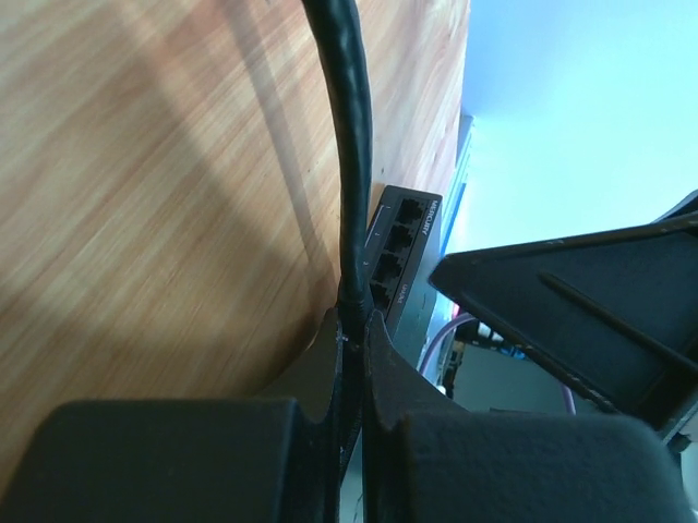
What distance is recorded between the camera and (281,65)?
0.09 meters

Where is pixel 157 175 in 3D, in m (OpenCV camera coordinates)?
(-0.031, -0.014, 0.065)

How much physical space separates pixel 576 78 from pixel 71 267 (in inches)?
15.87

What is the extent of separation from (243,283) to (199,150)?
1.33 inches

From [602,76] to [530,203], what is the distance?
0.18 metres

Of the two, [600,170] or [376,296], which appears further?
[600,170]

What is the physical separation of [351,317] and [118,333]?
0.08 m

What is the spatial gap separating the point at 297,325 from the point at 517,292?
2.81 inches

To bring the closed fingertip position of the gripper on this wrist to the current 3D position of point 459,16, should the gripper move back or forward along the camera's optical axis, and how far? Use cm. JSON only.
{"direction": "forward", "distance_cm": 10.1}

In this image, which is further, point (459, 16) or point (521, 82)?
point (521, 82)

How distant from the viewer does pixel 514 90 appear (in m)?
0.38

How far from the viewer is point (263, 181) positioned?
0.09 m

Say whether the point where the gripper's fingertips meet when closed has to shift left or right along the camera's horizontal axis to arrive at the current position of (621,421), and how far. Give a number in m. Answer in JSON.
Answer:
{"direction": "right", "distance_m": 0.022}

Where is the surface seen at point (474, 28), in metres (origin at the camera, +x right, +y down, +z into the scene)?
(0.097, -0.192, 0.343)

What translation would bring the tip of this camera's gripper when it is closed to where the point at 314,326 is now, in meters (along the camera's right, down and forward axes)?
(-0.013, 0.001, -0.002)

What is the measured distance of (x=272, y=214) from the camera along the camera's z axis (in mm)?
101

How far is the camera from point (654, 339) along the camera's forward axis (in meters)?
0.12

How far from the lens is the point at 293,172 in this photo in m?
0.11

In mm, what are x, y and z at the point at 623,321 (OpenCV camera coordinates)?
(79, 17, 125)

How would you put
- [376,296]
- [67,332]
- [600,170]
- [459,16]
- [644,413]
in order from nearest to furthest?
[67,332] < [644,413] < [376,296] < [459,16] < [600,170]

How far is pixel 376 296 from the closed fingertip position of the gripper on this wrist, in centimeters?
1.9

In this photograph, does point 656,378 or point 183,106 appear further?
point 656,378

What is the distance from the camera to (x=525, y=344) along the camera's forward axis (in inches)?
5.28

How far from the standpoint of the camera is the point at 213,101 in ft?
0.24

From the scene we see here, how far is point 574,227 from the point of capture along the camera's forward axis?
51.6 centimetres

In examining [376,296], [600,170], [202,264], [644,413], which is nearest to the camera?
[202,264]

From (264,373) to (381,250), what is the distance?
72 mm
